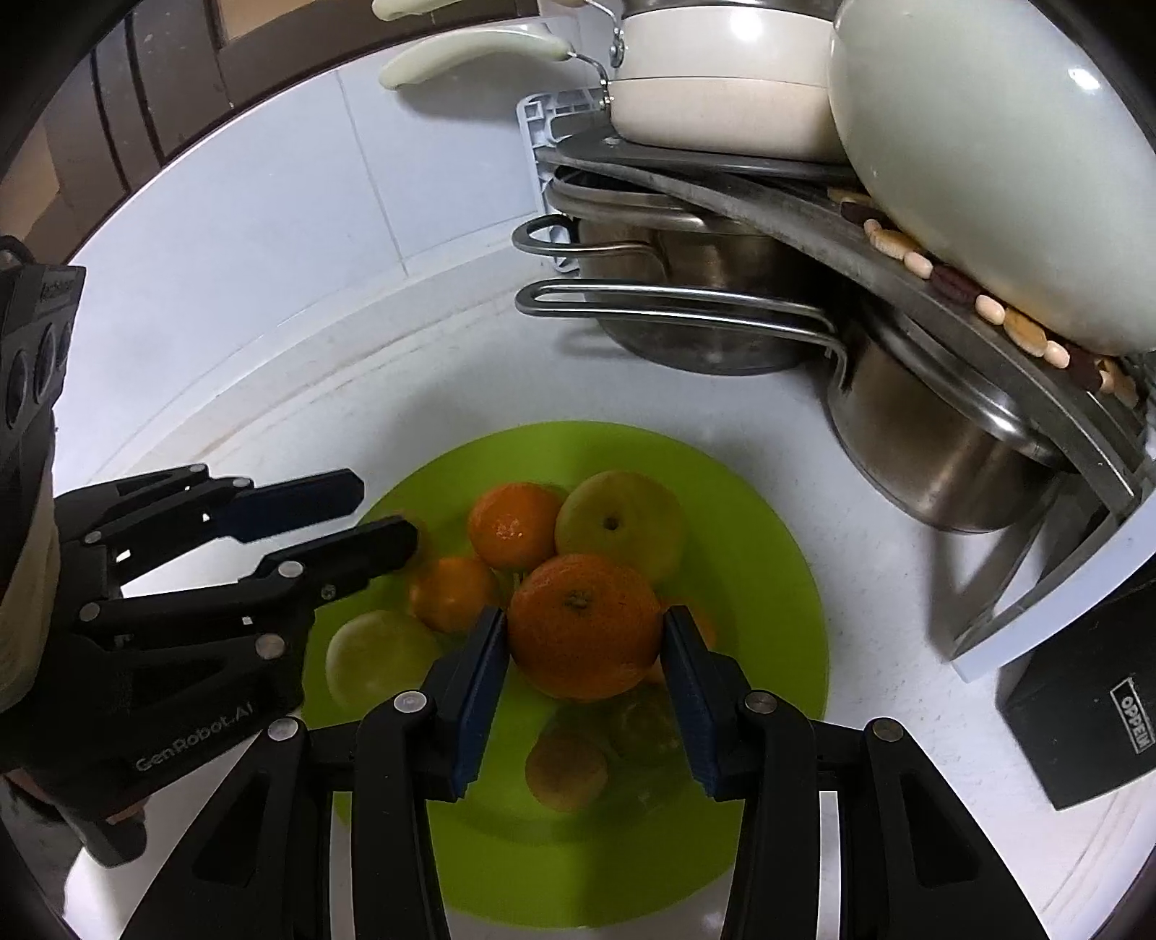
Operator: Any idea how wide the large round orange near (584, 618) is?
A) 4cm
B) 8cm
C) 6cm
Robot: A
Operator: depth of the large round orange near (584, 618)
A) 10cm
B) 6cm
Robot: A
Operator: At what distance from the camera does the lime-green plate near (524, 862) appear?
A) 2cm
B) 11cm
C) 4cm
D) 7cm
Robot: B
